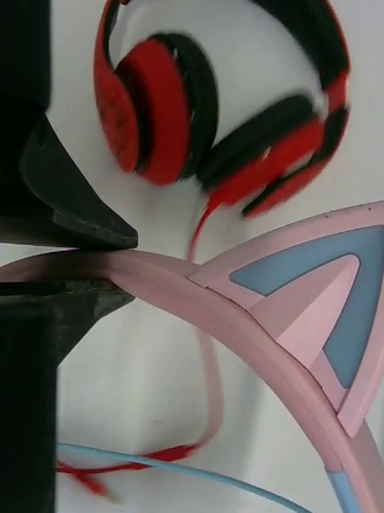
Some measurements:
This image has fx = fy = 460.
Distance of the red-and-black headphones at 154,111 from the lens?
255 millimeters.
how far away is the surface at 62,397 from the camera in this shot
289 millimeters.
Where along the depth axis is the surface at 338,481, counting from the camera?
102 millimeters.
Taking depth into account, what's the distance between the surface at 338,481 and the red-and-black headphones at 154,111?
209 millimeters.
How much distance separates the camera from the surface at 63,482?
280 millimeters.
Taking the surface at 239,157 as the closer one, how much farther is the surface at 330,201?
88 millimeters.
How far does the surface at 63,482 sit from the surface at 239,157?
230 millimeters.
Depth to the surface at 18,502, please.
32 millimeters.
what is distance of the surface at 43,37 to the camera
35 millimeters.
